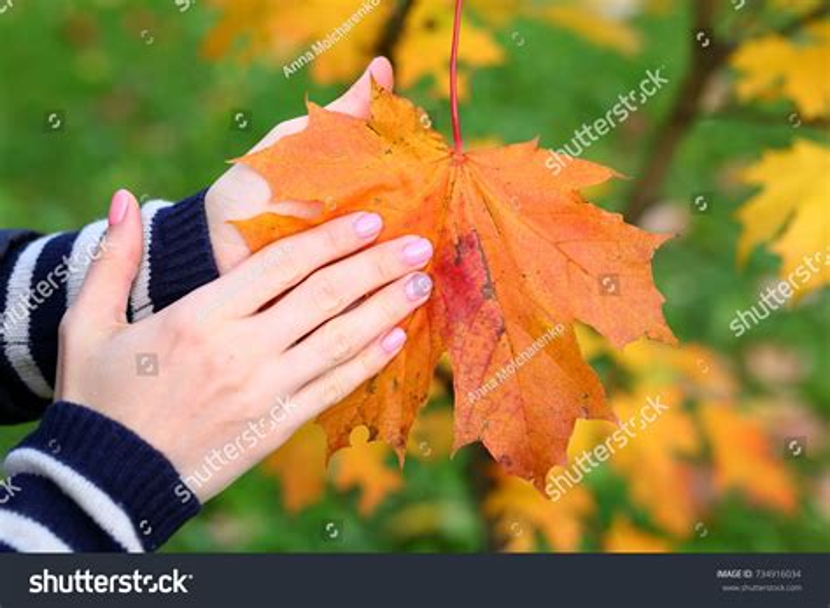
Guess how far the maple leaf seen at [477, 275] is from the lens. Answer in a sentence.
=> In camera coordinates, the maple leaf seen at [477, 275] has a depth of 71.0 centimetres.
Are the camera and the spot at [445, 267] less than 130 centimetres apart? Write 1 for yes and 0 for no.
=> 1
Let me know the depth of the spot at [316, 368]. Answer in a sentence.
=> From the lens, the spot at [316, 368] is about 72.6 centimetres away.
How far does the spot at [564, 347] lie from the point of view of this shot? Answer in a sentence.
=> The distance between the lens and the spot at [564, 347] is 69.6 centimetres.
